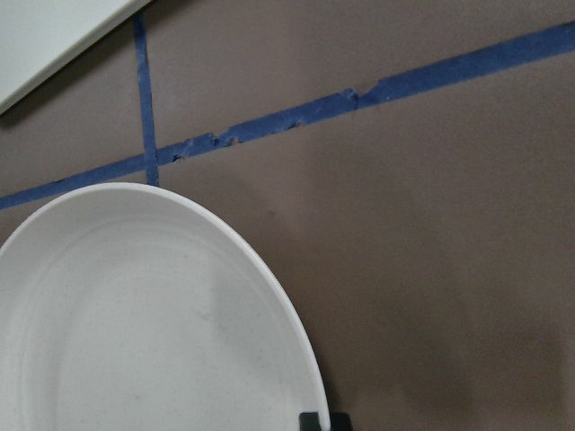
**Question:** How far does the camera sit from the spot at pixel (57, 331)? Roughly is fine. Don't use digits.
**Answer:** nine inches

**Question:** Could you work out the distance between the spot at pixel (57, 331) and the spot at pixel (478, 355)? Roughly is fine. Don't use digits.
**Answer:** nine inches

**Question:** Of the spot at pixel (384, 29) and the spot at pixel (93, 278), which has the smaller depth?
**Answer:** the spot at pixel (384, 29)

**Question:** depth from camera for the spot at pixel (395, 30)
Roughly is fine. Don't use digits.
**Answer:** six inches

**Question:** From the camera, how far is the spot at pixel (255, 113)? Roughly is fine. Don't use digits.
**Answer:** eight inches

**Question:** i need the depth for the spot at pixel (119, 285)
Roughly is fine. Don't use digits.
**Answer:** nine inches

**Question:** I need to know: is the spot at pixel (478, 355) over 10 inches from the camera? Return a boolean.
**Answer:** false

